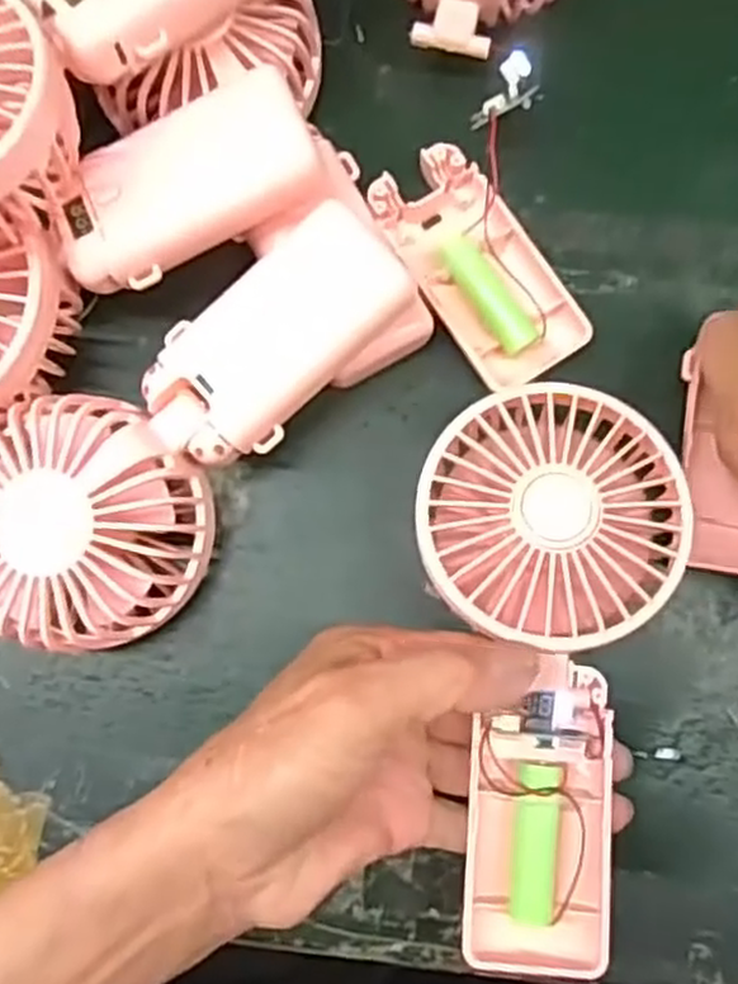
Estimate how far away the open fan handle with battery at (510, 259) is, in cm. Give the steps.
Edges: (384, 171), (529, 382)
Real size ~ 9.8 cm
Apparent size = sqrt((529 - 384)**2 + (382 - 171)**2) = 256 px
Focal length ~ 860 px
Distance from the camera = focal length * real size / apparent size = 860 * 9.8 / 256 = 32.9 cm
